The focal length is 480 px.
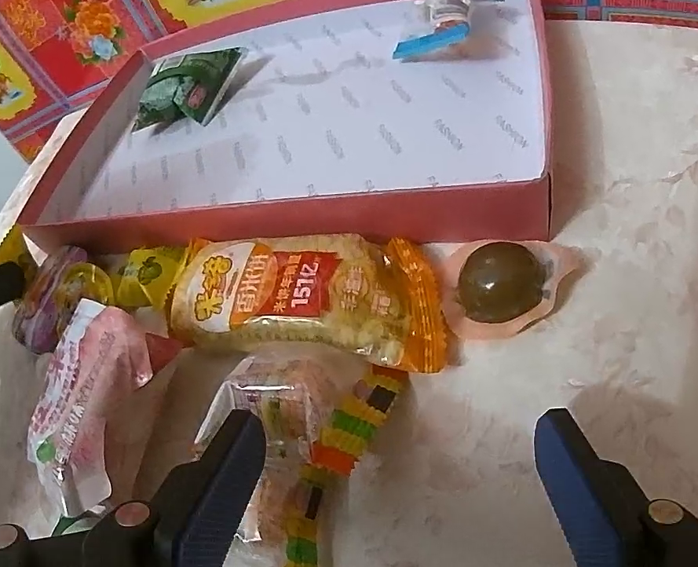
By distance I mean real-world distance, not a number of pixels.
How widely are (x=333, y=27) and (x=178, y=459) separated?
25.8 cm

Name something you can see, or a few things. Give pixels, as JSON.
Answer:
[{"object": "clear candy bag", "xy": [289, 410]}]

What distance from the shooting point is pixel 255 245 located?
172 millimetres

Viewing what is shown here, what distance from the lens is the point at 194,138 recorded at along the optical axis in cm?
26.4

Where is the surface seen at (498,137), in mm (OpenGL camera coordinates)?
(61, 61, -189)

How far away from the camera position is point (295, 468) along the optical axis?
124 millimetres

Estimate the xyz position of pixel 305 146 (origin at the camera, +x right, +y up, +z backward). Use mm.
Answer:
(-21, 65, -225)

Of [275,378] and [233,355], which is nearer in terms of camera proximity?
[275,378]

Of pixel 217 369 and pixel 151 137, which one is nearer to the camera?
pixel 217 369

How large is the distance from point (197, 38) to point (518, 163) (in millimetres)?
251

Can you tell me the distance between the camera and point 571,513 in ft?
0.268

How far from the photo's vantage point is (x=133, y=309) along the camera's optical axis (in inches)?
7.76

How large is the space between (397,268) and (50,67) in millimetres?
389

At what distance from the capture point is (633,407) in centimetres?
11.9

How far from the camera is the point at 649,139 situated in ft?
0.543

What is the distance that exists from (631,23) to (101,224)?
0.299 meters

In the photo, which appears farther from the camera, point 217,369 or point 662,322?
point 217,369

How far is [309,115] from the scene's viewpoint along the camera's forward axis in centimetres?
23.7
